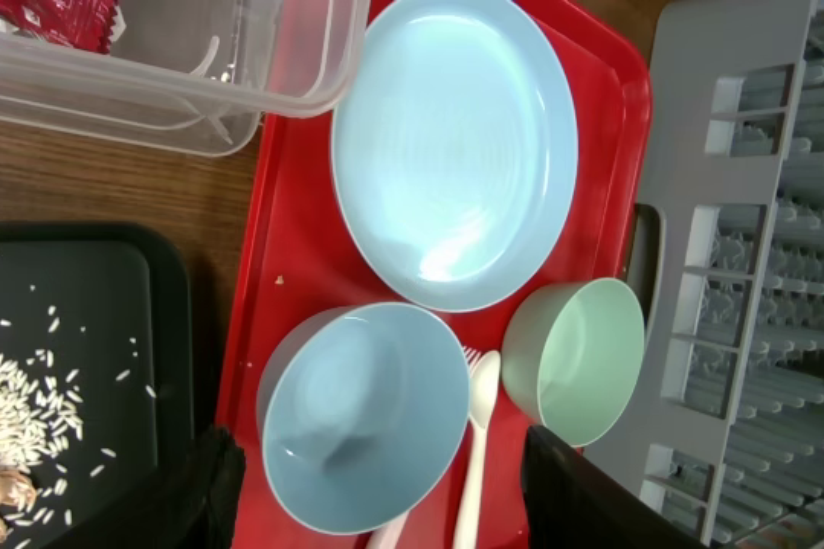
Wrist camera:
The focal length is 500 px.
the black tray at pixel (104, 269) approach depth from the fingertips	0.12 metres
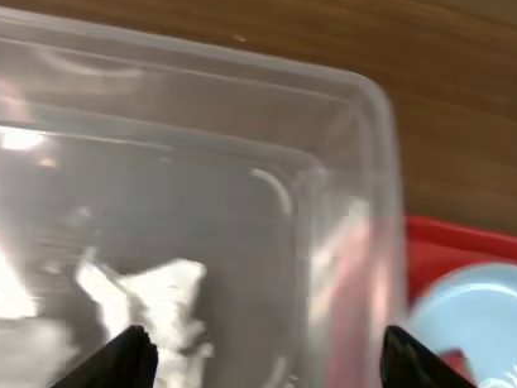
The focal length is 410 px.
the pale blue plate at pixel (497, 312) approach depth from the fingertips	0.15 metres
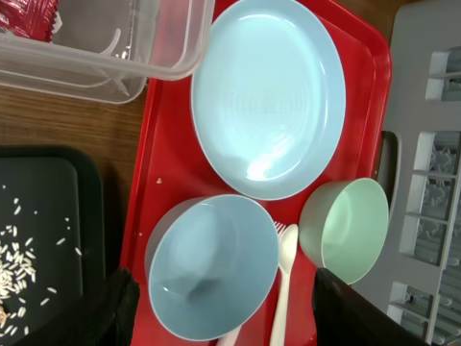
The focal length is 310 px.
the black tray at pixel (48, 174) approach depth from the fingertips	0.12 metres
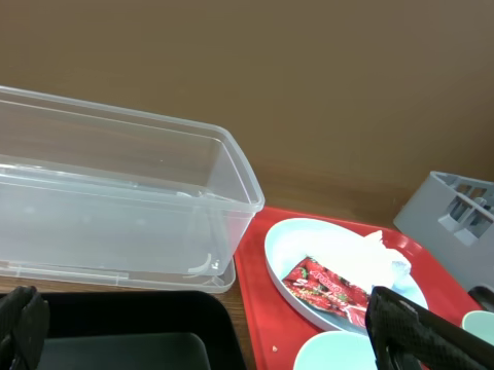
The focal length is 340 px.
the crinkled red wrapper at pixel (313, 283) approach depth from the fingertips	0.20 metres
